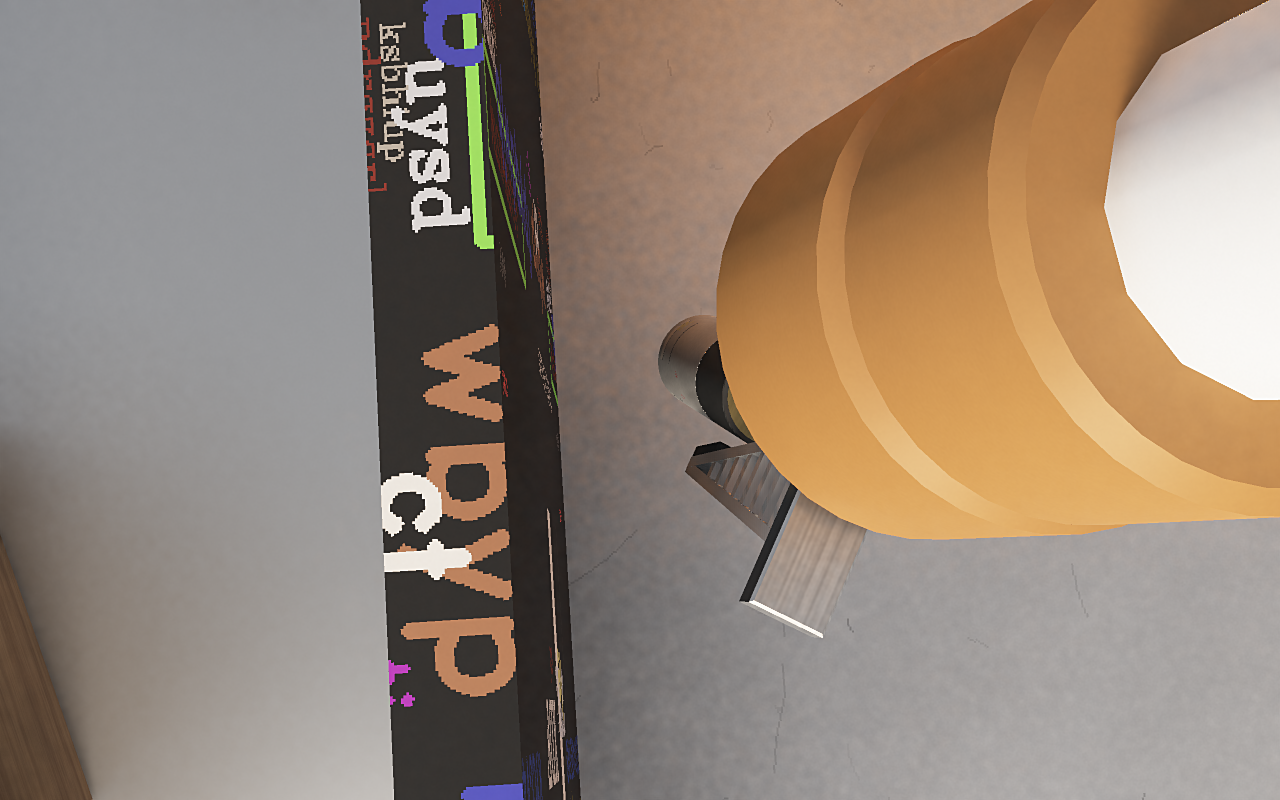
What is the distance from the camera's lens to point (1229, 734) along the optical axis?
1.827ft

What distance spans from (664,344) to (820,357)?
0.561ft

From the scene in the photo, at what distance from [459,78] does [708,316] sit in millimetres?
126

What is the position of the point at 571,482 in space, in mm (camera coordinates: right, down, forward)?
(-20, 25, 569)

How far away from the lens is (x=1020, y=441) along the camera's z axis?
0.222 metres

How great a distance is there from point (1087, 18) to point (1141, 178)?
21mm

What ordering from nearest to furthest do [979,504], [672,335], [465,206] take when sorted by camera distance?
[979,504] < [465,206] < [672,335]

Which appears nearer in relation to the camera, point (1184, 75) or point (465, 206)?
point (1184, 75)

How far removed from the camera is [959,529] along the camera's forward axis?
0.893 ft

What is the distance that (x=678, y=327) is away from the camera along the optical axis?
1.395 feet

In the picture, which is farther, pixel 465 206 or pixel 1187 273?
pixel 465 206

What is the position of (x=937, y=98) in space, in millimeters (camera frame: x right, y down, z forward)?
(36, -37, 230)

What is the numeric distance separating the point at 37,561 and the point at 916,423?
1.311 meters

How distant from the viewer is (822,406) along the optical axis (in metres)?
0.263

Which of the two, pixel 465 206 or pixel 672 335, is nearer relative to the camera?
pixel 465 206

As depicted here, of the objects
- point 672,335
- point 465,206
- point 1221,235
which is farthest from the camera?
point 672,335

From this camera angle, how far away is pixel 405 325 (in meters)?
0.307

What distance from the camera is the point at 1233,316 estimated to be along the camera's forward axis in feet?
0.634

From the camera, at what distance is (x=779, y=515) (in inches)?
11.98

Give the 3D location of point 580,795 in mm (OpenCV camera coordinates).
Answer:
(-17, 115, 552)

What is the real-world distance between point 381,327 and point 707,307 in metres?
0.278

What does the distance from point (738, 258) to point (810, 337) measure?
0.033 metres

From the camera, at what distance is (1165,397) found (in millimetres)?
207
